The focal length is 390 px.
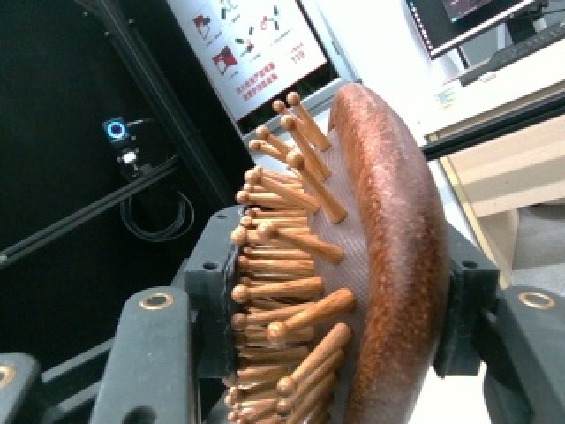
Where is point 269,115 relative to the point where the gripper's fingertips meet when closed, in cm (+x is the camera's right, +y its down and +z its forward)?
(-6.3, -39.0, 141.9)

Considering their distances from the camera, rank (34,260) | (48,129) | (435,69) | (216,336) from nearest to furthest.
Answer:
(216,336) < (34,260) < (48,129) < (435,69)

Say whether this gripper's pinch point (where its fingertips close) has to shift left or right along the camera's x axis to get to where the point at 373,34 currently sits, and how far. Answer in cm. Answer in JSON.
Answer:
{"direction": "right", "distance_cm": 28.4}

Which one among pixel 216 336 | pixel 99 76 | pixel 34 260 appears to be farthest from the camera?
pixel 99 76

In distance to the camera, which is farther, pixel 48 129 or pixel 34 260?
pixel 48 129

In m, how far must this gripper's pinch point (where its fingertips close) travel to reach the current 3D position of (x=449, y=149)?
0.94

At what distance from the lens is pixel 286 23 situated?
130.1 cm

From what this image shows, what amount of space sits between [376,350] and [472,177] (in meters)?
1.36

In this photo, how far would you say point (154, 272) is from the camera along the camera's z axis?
1.41 meters

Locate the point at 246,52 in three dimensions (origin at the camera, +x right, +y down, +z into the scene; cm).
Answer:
(-13.5, -59.8, 143.3)

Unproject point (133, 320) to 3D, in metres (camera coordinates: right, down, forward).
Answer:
(-0.026, 0.019, 0.068)

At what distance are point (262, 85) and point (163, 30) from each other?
395 mm

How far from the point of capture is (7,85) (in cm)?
116.1

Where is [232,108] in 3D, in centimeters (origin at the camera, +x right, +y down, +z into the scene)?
(-20.9, -43.1, 160.2)

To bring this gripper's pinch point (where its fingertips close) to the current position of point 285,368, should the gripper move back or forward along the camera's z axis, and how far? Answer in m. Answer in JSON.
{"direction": "back", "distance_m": 0.026}

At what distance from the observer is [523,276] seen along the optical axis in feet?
4.61

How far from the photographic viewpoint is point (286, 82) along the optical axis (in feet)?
4.65

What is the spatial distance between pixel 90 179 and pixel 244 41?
73.2 cm

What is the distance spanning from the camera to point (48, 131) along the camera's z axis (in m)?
1.22

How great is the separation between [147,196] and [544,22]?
1647mm

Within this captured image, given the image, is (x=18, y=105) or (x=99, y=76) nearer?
(x=18, y=105)

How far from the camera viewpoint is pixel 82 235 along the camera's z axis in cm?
124.9

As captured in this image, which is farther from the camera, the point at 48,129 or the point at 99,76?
the point at 99,76

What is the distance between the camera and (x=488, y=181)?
125.4 centimetres

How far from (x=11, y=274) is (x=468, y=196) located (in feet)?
4.72

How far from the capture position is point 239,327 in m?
0.08
